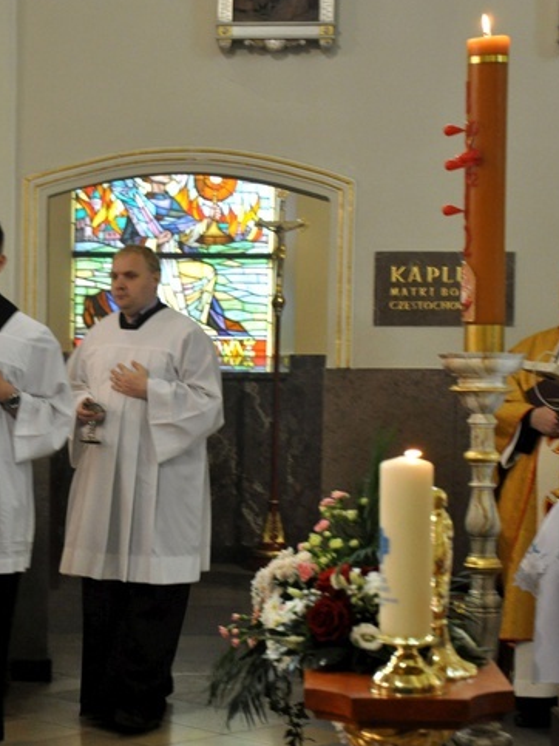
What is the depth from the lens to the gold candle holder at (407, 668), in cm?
243.2
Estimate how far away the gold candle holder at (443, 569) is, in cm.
262.7
